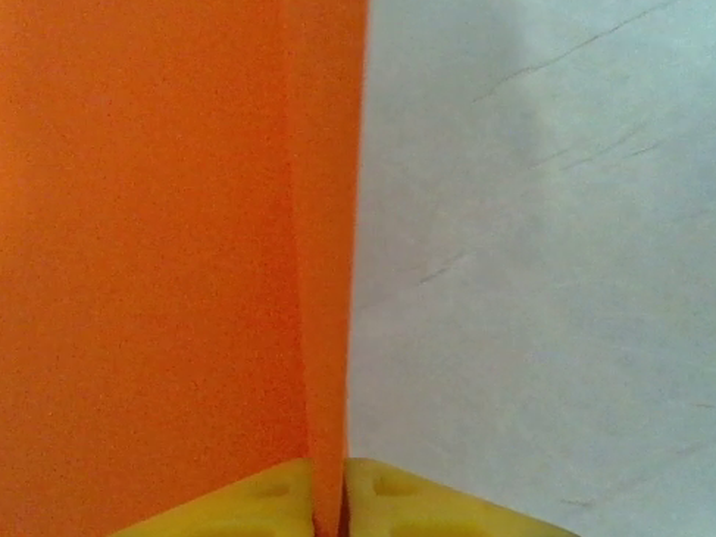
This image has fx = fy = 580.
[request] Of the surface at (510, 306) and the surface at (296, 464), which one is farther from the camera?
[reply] The surface at (510, 306) lies farther out.
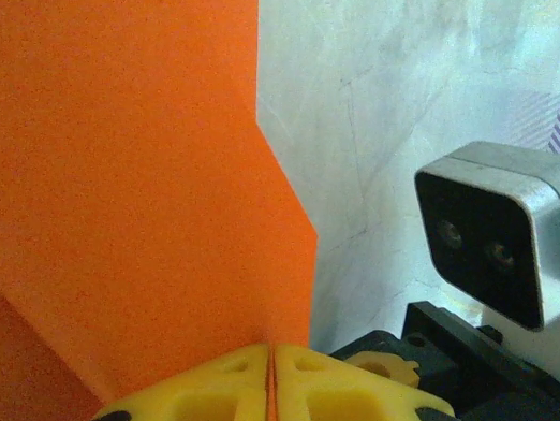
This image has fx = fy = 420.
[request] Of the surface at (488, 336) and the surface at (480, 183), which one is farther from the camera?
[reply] The surface at (488, 336) lies farther out.
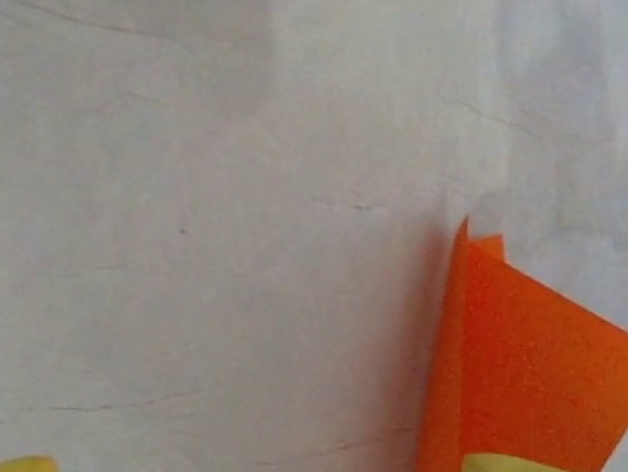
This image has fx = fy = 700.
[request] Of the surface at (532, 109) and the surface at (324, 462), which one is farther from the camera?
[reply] The surface at (532, 109) lies farther out.
